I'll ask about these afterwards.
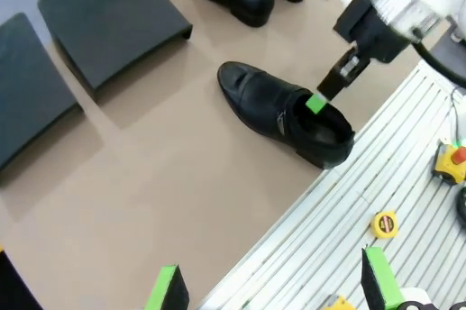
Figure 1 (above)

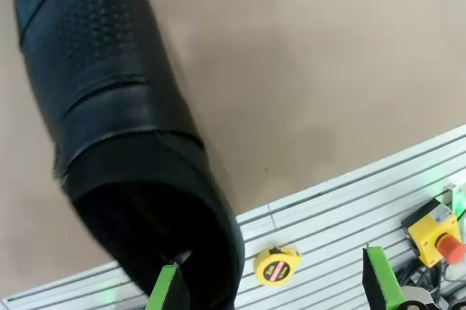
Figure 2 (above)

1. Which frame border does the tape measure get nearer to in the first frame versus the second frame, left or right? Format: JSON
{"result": "right"}
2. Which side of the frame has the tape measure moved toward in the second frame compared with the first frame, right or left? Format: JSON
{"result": "left"}
